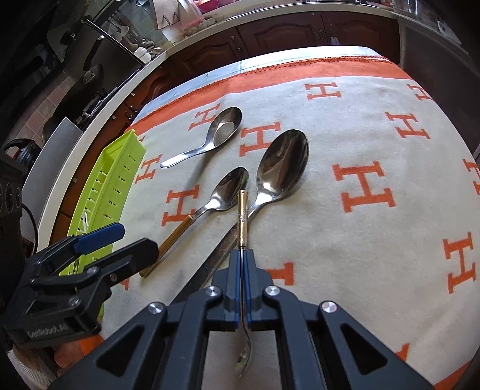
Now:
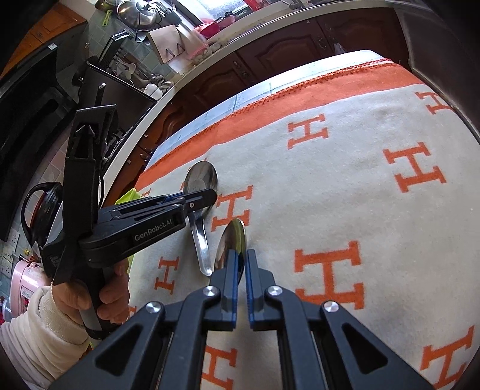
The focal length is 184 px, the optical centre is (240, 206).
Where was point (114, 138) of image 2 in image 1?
[97, 97]
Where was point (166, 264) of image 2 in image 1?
[178, 196]
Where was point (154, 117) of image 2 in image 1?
[142, 78]
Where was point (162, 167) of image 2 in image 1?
[158, 117]
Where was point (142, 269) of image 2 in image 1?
[141, 210]
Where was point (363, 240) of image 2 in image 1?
[382, 161]
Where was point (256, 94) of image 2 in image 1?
[265, 62]
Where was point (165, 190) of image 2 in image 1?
[166, 134]
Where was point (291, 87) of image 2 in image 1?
[301, 60]
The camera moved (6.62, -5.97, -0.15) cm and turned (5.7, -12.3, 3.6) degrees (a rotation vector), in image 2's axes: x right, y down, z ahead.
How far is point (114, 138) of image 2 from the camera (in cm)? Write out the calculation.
Match in image 1: (97, 97)
Lens distortion: too large to triangulate
Depth by eye: about 69.1 cm
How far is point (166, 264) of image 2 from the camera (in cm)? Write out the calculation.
Match in image 1: (178, 196)
Lens distortion: too large to triangulate
Depth by eye: about 20.6 cm
